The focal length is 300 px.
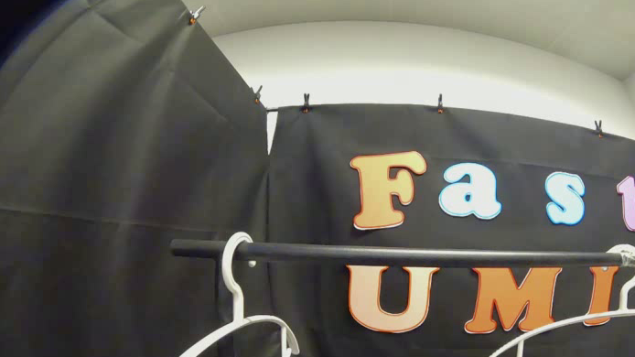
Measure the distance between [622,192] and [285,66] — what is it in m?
2.316

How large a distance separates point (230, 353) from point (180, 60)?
0.764m

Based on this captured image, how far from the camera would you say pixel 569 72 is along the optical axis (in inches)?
61.71

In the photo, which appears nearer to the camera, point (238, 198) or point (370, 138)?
point (238, 198)

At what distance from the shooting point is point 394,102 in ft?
4.183

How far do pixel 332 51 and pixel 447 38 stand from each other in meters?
0.886

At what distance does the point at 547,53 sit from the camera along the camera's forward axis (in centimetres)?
170.8

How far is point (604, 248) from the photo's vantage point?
0.661 metres

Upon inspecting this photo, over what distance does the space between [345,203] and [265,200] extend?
29.8 centimetres

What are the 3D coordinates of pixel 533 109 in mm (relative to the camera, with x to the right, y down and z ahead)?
(967, -443, 1076)

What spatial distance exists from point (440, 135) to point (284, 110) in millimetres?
687

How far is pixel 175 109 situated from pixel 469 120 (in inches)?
41.83

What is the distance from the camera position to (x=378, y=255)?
0.239 metres

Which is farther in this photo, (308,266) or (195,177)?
(308,266)

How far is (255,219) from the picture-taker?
0.977 metres

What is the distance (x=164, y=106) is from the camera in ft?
2.001

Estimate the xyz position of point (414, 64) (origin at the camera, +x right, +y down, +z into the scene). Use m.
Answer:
(0.620, -0.952, 1.859)

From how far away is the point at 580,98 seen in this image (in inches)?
57.67

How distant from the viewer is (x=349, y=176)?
42.24 inches

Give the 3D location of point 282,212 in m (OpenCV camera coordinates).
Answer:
(-0.131, 0.139, 1.067)

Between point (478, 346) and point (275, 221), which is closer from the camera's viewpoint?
point (478, 346)
